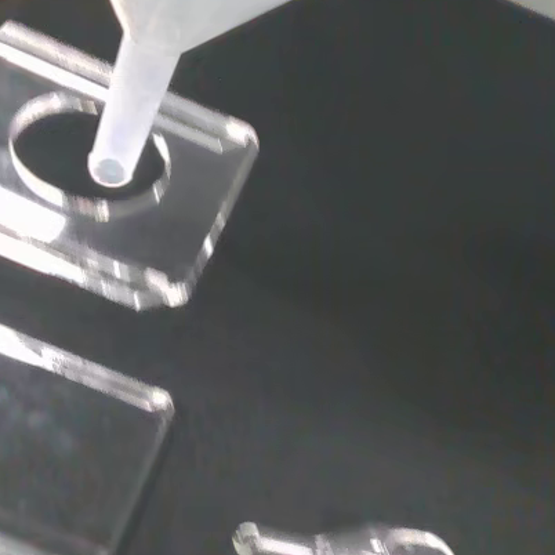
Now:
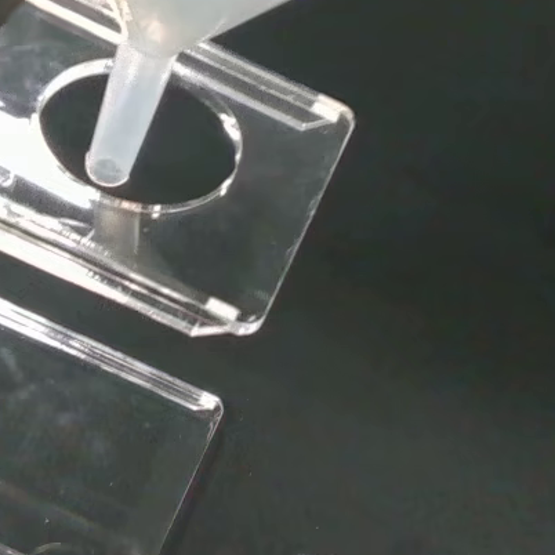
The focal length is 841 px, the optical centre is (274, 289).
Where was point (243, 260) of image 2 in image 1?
[173, 246]
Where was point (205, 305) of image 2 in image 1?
[144, 276]
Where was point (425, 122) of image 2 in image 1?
[350, 158]
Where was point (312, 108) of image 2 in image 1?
[227, 133]
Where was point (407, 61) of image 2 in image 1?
[333, 106]
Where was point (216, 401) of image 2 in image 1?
[166, 398]
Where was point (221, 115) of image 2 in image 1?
[155, 140]
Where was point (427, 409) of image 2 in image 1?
[355, 403]
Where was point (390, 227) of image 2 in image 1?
[320, 248]
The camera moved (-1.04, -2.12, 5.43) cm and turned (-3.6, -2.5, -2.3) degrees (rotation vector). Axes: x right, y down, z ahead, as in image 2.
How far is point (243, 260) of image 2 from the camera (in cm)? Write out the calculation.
In image 1: (173, 246)
Lens distortion: small
Corrected for the turn = (173, 246) rotated by (3.6, 2.5, 2.3) degrees = (212, 190)
Parallax in y = 190 - 260 = -70 px
Pixels from centre = 190 - 289 = -99 px
Depth = (focal length × move down - pixels from centre × move ahead) / parallax = (841 × (-2.12) - (-99) × 5.43) / (-70) = (-1782.92 - (-537.57)) / (-70) = -1245.35 / (-70) = 17.8 cm
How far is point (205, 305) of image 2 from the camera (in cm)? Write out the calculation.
In image 1: (144, 276)
Lens distortion: small
Corrected for the turn = (144, 276) rotated by (3.6, 2.5, 2.3) degrees = (183, 219)
Parallax in y = 219 - 305 = -86 px
Pixels from centre = 219 - 289 = -70 px
Depth = (focal length × move down - pixels from centre × move ahead) / parallax = (841 × (-2.12) - (-70) × 5.43) / (-86) = (-1782.92 - (-380.1)) / (-86) = -1402.82 / (-86) = 16.3 cm
